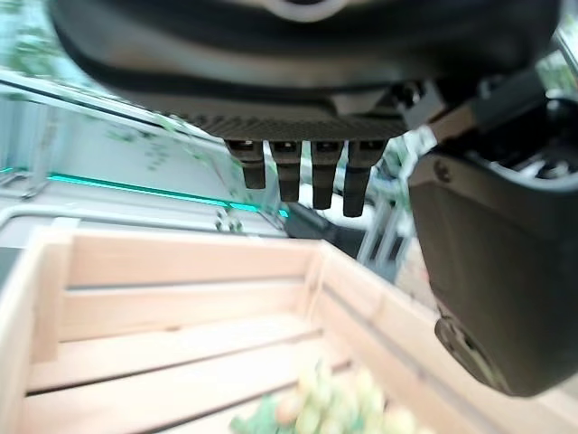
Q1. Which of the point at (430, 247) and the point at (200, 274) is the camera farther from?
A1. The point at (200, 274)

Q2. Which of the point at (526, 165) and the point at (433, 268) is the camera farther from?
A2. The point at (433, 268)

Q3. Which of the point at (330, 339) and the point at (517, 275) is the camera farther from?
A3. The point at (330, 339)

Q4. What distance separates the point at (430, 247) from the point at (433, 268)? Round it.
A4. Approx. 1 centimetre

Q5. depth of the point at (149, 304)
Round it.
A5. Approx. 33 centimetres

